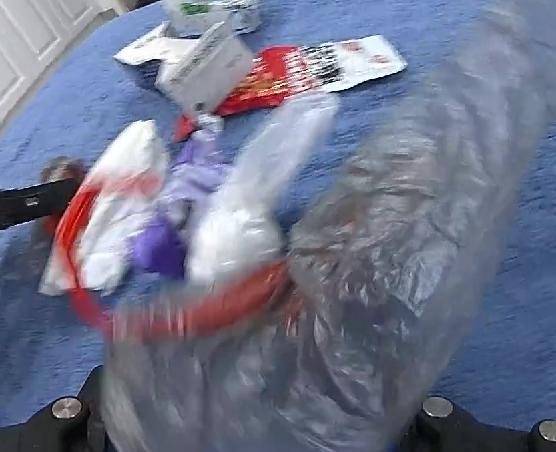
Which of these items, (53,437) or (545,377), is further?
(545,377)

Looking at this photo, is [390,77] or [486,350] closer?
[486,350]

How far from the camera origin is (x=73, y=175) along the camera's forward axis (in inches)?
9.25

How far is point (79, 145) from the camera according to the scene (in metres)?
0.299

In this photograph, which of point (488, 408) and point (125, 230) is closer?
point (488, 408)

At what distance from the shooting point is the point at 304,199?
18.7 cm

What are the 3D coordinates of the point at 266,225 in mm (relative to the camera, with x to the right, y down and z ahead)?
(-4, 0, 146)

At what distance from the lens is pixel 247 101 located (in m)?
0.234

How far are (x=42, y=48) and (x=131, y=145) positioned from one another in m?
2.096

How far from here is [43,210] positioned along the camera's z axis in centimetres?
20.5

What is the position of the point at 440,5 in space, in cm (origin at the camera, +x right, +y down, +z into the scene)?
(12.1, -16.0, 25.1)

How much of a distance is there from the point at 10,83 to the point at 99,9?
83.8cm

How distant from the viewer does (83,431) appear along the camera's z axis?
7.5 centimetres

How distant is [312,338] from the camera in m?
0.087

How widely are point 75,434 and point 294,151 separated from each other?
0.120m

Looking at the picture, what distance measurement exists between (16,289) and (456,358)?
0.244 m

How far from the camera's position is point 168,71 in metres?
0.213

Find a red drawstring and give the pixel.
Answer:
[214, 311]
